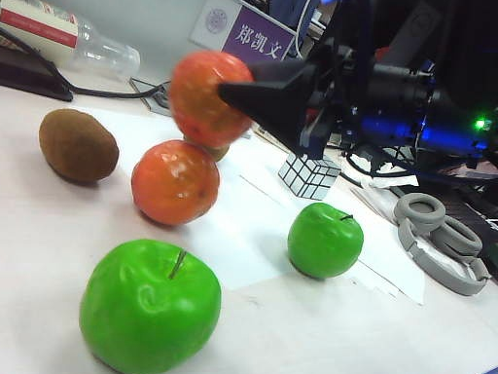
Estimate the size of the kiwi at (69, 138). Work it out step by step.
Actual span ≈ 7.1 cm
Endpoints: (46, 115), (106, 175)
Span in pixels = √((106 - 46)² + (175 - 115)²) = 85 px
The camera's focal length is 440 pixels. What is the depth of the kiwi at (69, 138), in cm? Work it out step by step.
Distance from the camera = focal length · actual span / span in pixels = 440 · 7.1 / 85 = 36.8 cm
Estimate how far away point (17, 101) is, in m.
0.445
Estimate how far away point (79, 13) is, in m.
0.581
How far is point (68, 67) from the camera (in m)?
0.566
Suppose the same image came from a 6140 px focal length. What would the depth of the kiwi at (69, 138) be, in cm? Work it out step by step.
Distance from the camera = focal length · actual span / span in pixels = 6140 · 7.1 / 85 = 512.9 cm
